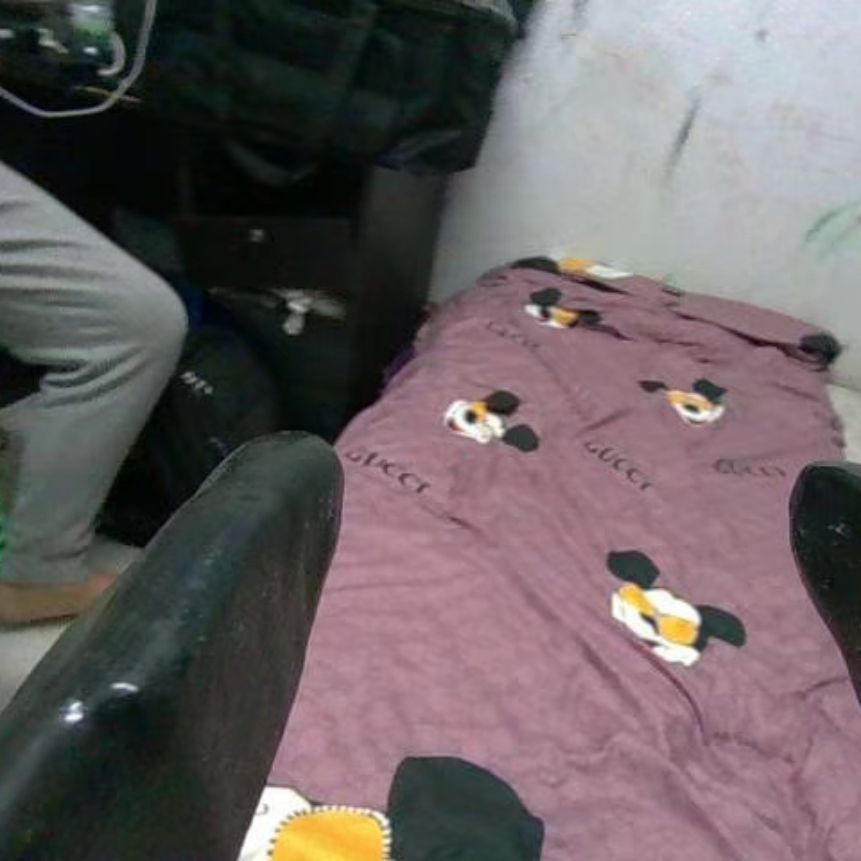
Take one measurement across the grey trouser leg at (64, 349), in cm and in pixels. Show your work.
Actual span ≈ 47.6 cm
Edges: (64, 208), (64, 582)
Apparent span = 582 − 208 = 374 px
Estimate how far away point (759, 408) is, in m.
1.08
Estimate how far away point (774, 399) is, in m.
1.12
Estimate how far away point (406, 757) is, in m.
0.49
